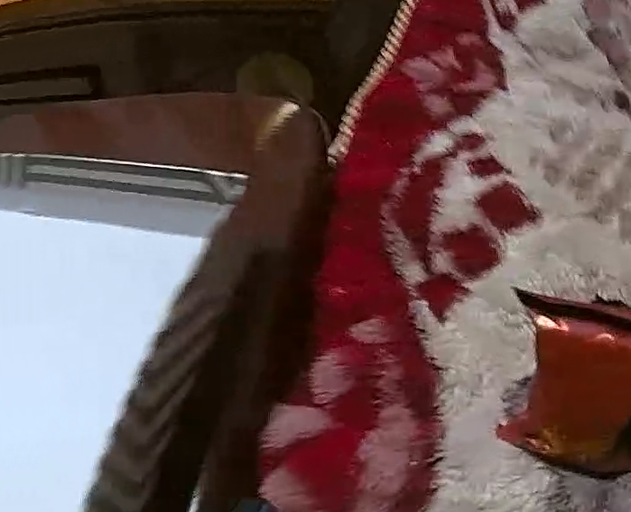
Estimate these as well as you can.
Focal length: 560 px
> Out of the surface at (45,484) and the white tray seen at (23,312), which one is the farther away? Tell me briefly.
The white tray seen at (23,312) is more distant.
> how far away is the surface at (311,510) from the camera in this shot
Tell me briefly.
Looks like 0.172 m.
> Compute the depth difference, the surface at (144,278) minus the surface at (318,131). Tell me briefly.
Around -0.060 m, I think.
